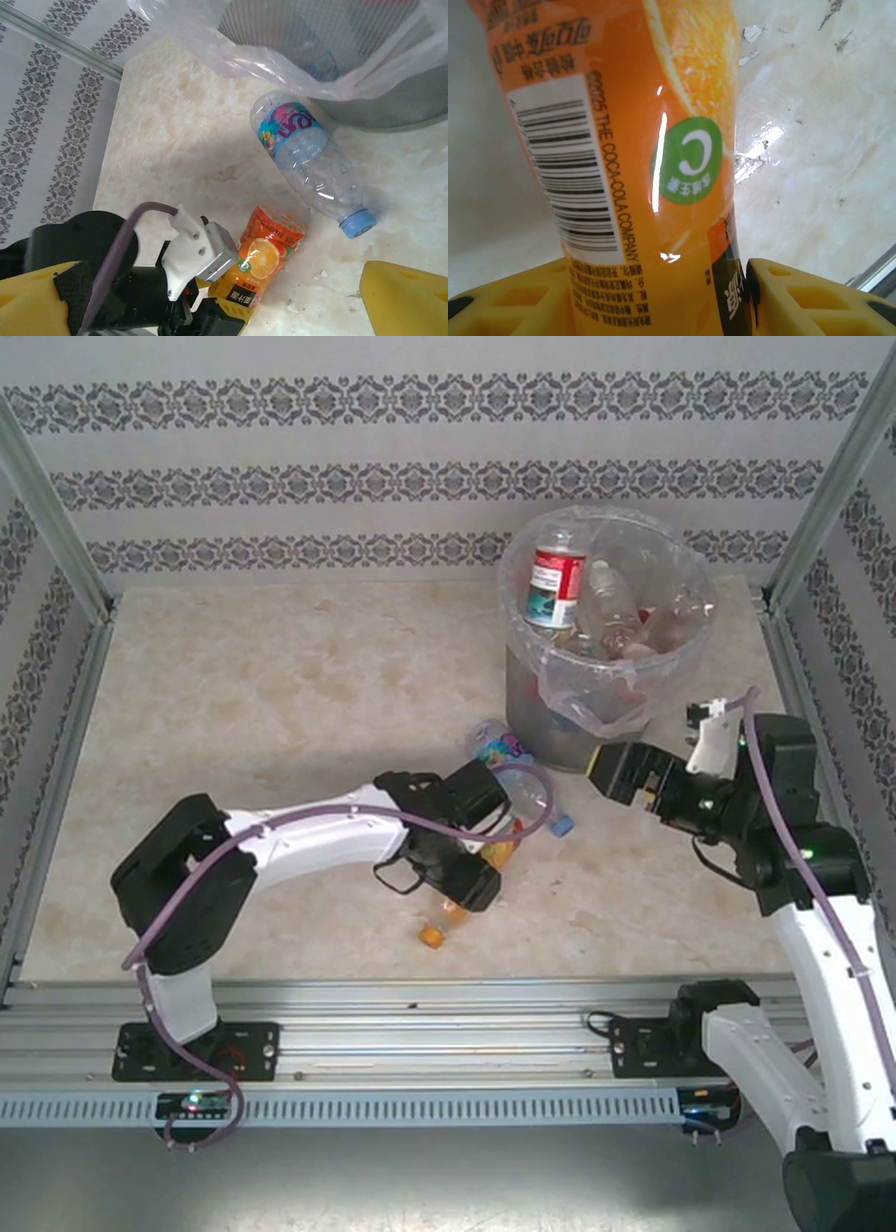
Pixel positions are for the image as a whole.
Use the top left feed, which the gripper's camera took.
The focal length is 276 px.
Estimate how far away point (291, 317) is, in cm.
32.1
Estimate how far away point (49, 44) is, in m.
0.793
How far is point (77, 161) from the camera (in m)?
0.828
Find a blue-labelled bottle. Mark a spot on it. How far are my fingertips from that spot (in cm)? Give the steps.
Where the fingertips would meet: at (226, 274), depth ≈ 9.3 cm
Blue-labelled bottle: at (308, 150), depth ≈ 29.5 cm
Forward = object depth - fingertip depth = 29.5 - 9.3 = 20.2 cm
Right of the fingertips ≈ 9.0 cm
Down from the fingertips ≈ -5.7 cm
Straight-line distance = √(forward² + right² + down²) = √(20.2² + 9.0² + (-5.7)²) = 22.8 cm
